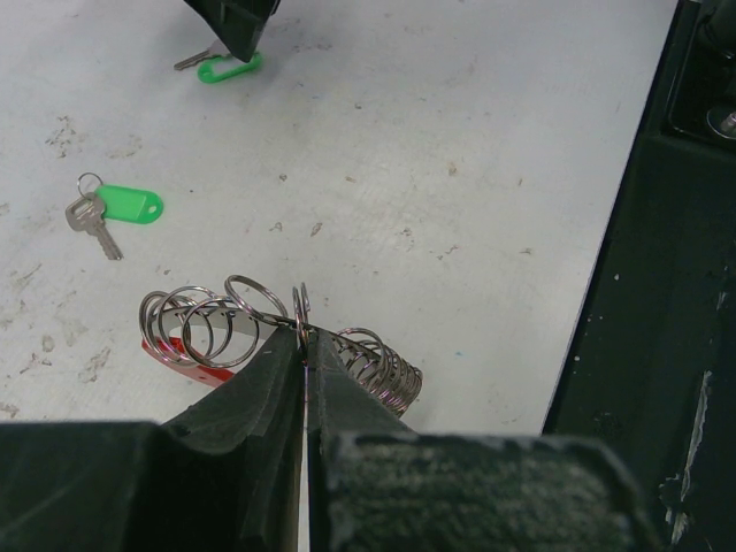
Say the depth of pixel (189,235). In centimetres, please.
29.5 cm
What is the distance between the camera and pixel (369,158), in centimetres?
32.7 cm
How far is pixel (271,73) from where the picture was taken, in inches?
14.1 in
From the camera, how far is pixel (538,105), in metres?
0.353 m
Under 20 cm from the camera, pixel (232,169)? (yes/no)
No
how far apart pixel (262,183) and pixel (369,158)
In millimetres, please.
72 mm
